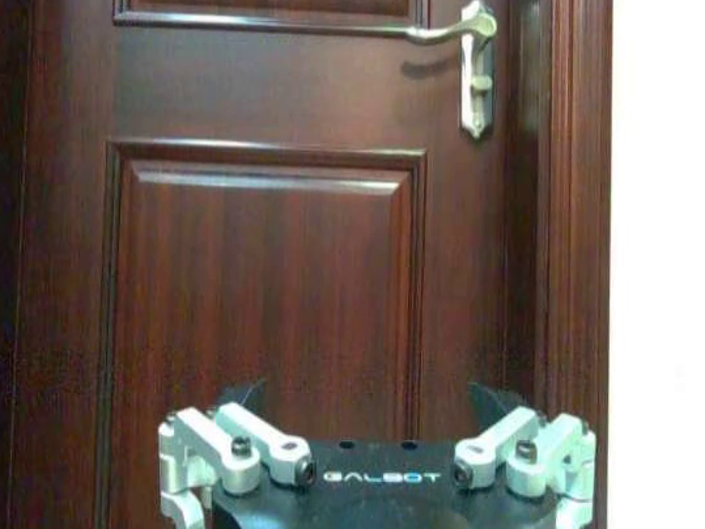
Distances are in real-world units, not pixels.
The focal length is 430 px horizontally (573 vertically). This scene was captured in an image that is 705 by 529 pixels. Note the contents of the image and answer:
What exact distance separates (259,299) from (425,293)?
0.772ft

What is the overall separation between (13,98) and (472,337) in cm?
67.2

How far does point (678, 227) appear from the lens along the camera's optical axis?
0.511 meters

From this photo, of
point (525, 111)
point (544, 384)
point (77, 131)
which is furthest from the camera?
point (77, 131)

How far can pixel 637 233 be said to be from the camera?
51.0cm

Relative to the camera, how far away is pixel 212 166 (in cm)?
60.2

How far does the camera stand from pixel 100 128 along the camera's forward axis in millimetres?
595

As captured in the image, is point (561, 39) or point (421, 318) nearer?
point (561, 39)

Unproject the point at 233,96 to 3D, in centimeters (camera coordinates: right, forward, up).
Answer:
(-17.1, 60.2, 18.1)

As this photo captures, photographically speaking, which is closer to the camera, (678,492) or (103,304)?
(678,492)

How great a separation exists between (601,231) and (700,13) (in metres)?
0.248

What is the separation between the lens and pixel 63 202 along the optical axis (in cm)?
59.3

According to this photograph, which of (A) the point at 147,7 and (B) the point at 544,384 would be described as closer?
(B) the point at 544,384

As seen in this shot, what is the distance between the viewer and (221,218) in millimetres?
602

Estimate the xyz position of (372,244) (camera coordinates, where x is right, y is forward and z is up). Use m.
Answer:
(0.027, 0.607, 0.022)

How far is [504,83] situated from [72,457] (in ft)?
2.385

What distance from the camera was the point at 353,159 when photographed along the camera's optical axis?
1.986ft

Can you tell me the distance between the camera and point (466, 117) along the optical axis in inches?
23.68

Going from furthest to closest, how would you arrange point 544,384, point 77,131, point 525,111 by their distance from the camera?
point 77,131 → point 525,111 → point 544,384

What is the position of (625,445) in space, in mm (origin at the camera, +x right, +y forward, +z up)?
(319, 503, -159)

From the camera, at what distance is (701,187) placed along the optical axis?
1.683 feet

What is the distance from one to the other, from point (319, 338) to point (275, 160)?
0.200 m

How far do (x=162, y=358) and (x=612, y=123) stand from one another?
631 mm
